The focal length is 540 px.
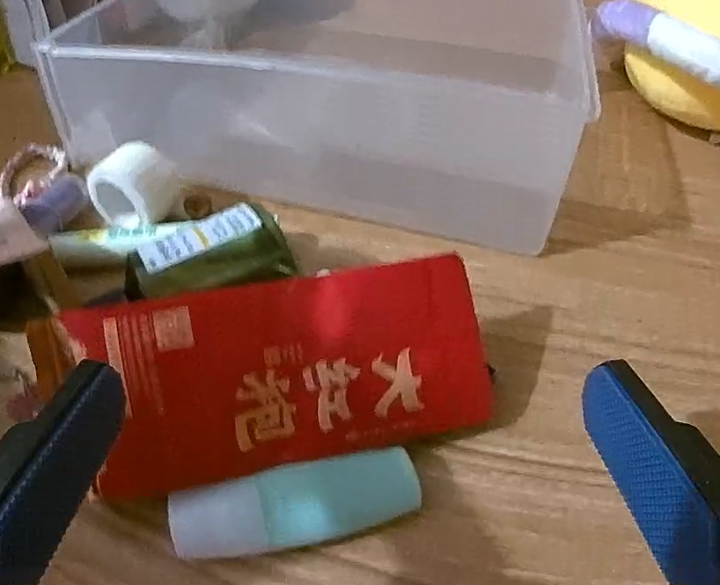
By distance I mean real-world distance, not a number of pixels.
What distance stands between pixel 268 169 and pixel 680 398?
0.644 feet

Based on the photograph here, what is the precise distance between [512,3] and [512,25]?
1.4cm

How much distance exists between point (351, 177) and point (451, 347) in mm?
94

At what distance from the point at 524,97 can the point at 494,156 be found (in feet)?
0.09

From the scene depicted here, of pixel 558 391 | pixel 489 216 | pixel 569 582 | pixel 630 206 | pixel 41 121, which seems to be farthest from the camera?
pixel 41 121

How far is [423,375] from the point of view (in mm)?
159

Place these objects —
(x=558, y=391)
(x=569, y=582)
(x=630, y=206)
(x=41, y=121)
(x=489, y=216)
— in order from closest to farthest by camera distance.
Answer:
(x=569, y=582)
(x=558, y=391)
(x=489, y=216)
(x=630, y=206)
(x=41, y=121)

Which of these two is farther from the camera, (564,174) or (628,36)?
(628,36)

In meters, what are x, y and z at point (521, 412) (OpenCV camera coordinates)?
(0.054, 0.042, 0.177)

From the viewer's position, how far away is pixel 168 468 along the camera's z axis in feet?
0.45

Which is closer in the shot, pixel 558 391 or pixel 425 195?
pixel 558 391

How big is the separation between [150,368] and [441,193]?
131mm

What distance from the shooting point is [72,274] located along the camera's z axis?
0.22 metres

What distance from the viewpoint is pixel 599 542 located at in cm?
14.3

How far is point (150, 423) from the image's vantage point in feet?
0.45

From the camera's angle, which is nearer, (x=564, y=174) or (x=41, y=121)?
(x=564, y=174)

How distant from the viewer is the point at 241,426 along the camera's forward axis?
0.477ft

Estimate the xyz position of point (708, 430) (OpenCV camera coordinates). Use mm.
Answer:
(125, 54, 164)

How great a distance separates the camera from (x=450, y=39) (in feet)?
1.02

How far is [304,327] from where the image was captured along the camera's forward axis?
0.15m

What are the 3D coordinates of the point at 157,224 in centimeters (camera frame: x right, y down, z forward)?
(-8.7, -2.8, 22.3)

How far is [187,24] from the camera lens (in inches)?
12.72

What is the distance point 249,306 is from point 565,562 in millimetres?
120
